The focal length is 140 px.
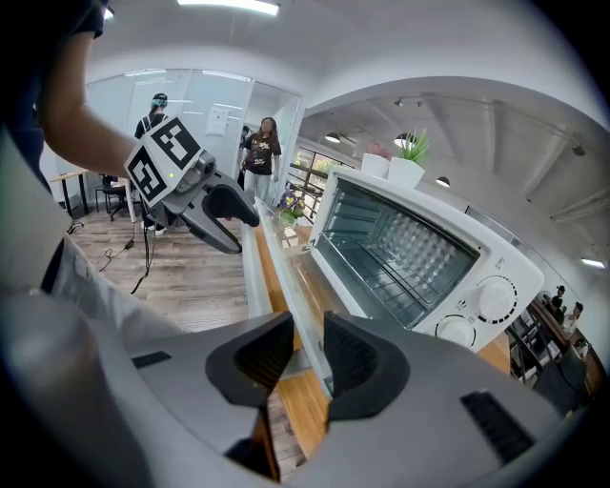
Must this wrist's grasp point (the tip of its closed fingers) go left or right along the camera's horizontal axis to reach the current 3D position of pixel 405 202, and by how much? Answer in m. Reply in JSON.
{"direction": "right", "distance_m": 0.150}

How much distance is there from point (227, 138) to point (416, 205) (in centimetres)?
297.8

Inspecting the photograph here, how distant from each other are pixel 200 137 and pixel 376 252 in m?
3.051

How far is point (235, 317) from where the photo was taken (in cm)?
88.9

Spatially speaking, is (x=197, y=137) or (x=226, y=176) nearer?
(x=226, y=176)

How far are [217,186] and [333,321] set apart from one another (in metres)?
0.230

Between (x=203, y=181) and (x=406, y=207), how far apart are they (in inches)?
11.80

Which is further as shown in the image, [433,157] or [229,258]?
[433,157]

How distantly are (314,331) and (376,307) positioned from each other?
242 millimetres

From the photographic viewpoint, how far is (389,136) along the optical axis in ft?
12.137

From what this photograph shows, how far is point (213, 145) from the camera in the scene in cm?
194.0

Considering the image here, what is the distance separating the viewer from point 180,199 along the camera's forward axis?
13.5 centimetres

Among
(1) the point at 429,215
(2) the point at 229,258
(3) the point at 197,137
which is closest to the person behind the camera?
(1) the point at 429,215

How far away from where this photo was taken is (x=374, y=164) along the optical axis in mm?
286

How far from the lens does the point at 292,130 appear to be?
7.870ft

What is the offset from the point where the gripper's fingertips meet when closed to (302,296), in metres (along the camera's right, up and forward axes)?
(0.000, 0.003, 0.022)

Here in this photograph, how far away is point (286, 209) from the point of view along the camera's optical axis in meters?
0.465

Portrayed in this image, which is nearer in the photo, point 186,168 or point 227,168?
point 186,168

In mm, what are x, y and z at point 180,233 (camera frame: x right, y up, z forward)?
(-1574, 103, 1405)

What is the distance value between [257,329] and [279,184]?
10.932ft

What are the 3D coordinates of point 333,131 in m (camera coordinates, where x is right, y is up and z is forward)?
(0.848, 4.078, 4.460)

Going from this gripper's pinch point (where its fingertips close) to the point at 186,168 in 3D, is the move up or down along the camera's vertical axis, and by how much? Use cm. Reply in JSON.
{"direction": "up", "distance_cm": 13.5}

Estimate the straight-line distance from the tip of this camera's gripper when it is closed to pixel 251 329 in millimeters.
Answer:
44

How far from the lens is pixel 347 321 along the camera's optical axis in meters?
0.085

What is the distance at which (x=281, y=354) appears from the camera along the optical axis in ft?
0.294

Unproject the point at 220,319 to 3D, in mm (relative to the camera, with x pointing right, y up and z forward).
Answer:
(-619, -537, 836)

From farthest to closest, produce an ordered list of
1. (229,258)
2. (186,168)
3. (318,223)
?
(229,258) → (318,223) → (186,168)
